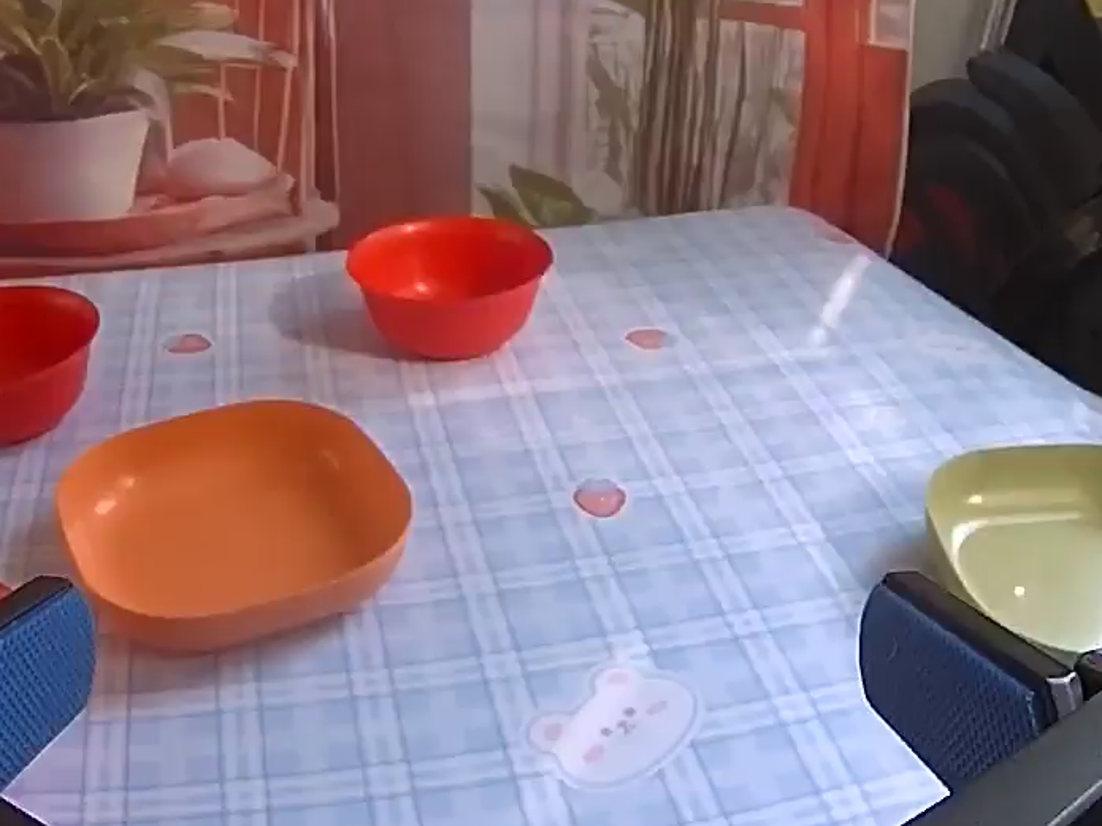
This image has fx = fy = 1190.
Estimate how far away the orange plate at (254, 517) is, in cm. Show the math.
Actual size ~ 14.8 cm
Edges: (76, 567), (400, 476)
Size in the image = sqrt((400 - 76)**2 + (567 - 476)**2) = 337 px
Distance = focal length * actual size / size in the image = 1190 * 14.8 / 337 = 52.3 cm
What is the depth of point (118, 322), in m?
0.717
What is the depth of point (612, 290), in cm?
74.6
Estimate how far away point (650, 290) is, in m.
0.745
